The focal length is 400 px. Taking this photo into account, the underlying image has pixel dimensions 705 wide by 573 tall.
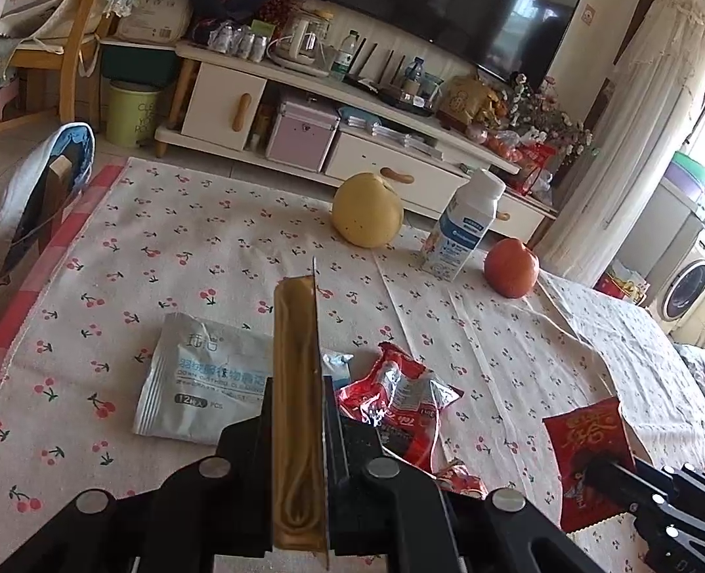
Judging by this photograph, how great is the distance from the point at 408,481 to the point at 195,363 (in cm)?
18.7

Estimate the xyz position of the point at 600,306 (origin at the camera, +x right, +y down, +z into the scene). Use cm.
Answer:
(49.7, 3.7, 69.2)

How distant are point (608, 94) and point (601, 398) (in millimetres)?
1956

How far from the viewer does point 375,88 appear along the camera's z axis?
1.473 metres

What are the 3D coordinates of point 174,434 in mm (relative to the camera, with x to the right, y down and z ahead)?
(-94, 81, 191)

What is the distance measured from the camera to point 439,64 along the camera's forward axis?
1.570m

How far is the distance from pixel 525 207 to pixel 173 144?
1532 millimetres

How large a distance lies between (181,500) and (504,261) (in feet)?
1.640

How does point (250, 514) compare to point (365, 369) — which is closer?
point (250, 514)

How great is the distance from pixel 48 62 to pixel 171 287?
1.168 metres

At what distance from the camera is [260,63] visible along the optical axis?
119.8 centimetres

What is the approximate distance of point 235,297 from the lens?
12.17 inches

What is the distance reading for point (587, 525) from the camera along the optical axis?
6.54 inches

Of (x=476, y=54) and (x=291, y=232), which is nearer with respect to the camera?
(x=291, y=232)

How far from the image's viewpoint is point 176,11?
1.104m

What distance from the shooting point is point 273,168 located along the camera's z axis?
1420 mm

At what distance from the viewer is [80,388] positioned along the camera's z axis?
189 mm

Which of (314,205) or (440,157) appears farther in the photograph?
(440,157)

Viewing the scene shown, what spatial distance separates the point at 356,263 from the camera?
16.66 inches

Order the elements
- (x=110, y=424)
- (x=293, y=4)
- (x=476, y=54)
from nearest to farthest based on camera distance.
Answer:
(x=110, y=424), (x=293, y=4), (x=476, y=54)

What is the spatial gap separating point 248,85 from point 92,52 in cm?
60.5

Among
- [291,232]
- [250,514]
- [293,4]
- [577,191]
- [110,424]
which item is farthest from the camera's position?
[577,191]

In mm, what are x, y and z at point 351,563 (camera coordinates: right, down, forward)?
(4, 151, 183)
